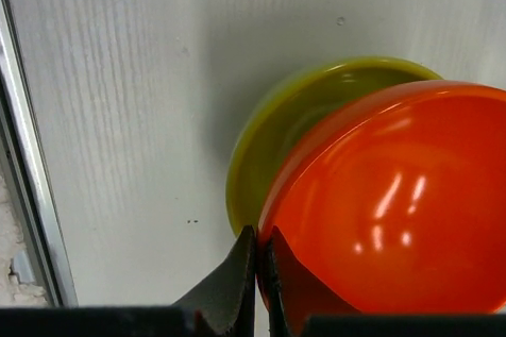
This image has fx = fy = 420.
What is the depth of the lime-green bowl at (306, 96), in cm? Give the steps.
True size ~ 7.9 cm
Edges: (226, 186), (387, 58)
Apparent size = sqrt((387 - 226)**2 + (186 - 58)**2) = 206 px
Depth = focal length * true size / apparent size = 420 * 7.9 / 206 = 16.1 cm
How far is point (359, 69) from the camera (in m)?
0.159
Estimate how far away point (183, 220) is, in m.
0.237
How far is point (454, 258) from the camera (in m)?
0.177
